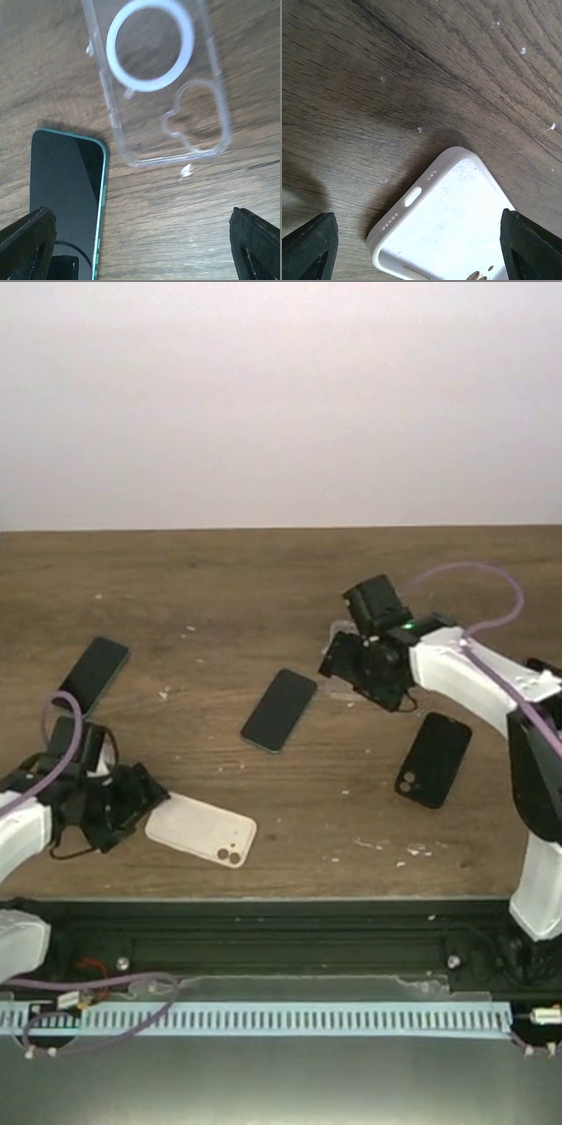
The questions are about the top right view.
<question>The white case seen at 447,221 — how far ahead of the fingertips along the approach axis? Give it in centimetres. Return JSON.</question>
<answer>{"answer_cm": 3.4}</answer>
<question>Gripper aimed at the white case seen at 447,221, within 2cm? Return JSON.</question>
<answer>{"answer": false}</answer>
